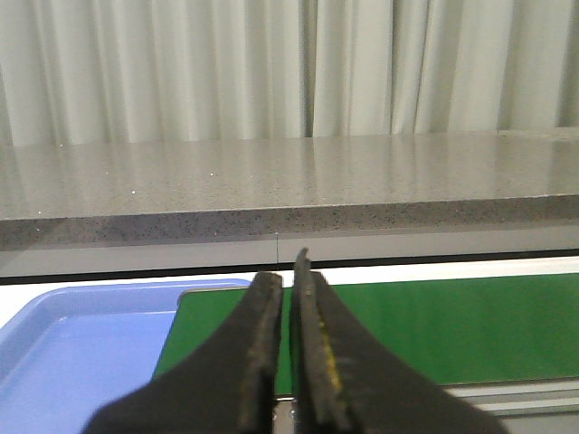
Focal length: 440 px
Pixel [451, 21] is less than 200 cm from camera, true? yes
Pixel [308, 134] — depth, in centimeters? ~121.9 cm
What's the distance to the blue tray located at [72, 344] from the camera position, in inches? ~18.8 in
